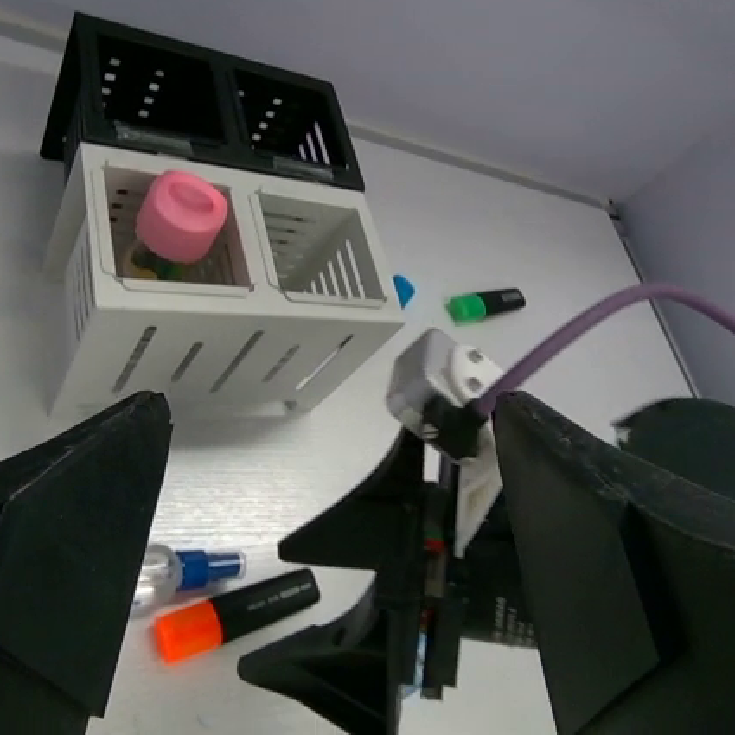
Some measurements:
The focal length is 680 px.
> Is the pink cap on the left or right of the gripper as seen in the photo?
That's left.
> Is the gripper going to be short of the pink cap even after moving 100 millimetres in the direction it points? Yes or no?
Yes
